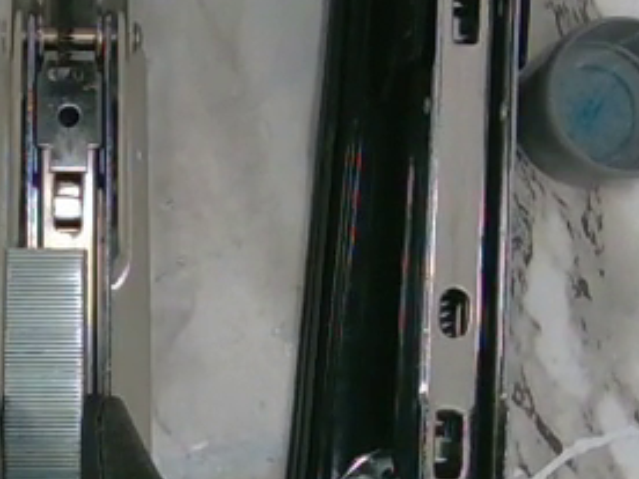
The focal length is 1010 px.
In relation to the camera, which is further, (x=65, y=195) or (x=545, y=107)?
(x=545, y=107)

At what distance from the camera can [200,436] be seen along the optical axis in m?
0.20

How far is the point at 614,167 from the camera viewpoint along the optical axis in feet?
0.70

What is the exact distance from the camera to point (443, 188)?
193 millimetres

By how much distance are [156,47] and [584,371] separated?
0.369 ft

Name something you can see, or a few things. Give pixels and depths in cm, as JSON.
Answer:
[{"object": "black bar", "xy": [410, 237], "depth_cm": 19.3}, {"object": "silver channel", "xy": [61, 77], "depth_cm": 18.1}]

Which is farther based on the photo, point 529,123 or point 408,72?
point 529,123

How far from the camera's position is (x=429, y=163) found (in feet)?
0.63

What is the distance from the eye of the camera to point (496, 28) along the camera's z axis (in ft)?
0.66

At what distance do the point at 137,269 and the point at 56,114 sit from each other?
0.121ft

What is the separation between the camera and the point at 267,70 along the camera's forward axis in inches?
8.53

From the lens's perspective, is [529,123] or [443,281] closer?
[443,281]

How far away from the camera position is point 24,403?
142mm

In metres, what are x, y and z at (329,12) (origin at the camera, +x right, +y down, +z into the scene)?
(0.001, -0.048, 0.221)

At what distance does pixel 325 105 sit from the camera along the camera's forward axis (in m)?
0.21

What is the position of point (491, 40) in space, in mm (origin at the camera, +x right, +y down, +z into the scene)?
(30, -37, 200)

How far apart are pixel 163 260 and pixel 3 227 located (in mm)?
35

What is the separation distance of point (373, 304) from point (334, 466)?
0.03 metres
